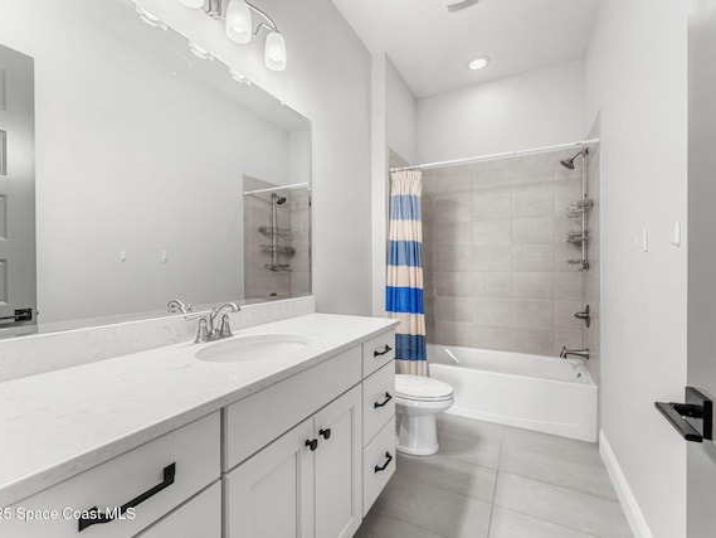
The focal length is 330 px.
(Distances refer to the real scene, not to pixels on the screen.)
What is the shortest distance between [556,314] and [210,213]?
2.74 meters

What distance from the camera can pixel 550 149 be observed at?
2.33 meters

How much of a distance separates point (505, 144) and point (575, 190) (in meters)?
0.73

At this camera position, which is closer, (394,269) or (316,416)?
(316,416)

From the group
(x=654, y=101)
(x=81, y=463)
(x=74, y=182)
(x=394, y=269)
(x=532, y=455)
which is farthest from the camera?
(x=394, y=269)

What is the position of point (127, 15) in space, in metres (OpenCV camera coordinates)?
(-0.74, -0.82, 1.08)

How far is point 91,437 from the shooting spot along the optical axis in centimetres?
52

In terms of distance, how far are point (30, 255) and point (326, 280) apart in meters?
1.33

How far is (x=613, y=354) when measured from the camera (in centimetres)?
174

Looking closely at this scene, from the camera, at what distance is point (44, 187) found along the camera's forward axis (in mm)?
891

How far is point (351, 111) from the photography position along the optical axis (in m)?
2.30

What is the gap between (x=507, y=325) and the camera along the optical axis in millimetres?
2918

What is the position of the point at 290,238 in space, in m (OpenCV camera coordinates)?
(-0.36, -0.16, 1.74)

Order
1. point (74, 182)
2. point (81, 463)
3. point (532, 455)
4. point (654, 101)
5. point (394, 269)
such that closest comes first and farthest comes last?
point (81, 463)
point (74, 182)
point (654, 101)
point (532, 455)
point (394, 269)

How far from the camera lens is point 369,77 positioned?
256 cm

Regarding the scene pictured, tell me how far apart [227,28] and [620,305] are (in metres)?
2.22

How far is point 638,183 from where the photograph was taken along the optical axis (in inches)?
53.7

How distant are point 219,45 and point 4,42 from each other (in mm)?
714

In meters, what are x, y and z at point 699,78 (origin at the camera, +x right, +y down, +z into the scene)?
(0.60, -0.33, 0.55)

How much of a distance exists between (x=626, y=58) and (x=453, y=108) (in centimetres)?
174

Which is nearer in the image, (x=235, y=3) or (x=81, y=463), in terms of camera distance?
(x=81, y=463)

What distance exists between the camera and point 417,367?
250cm

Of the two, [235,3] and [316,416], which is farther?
[235,3]
